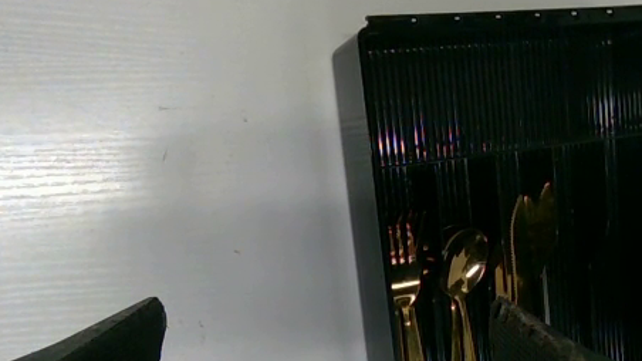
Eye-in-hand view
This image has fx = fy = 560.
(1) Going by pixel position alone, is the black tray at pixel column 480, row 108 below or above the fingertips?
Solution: above
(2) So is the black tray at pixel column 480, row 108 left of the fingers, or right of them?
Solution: right
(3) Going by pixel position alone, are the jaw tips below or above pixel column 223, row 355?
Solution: above
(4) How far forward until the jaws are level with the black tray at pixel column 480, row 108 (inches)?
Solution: 8.8 in
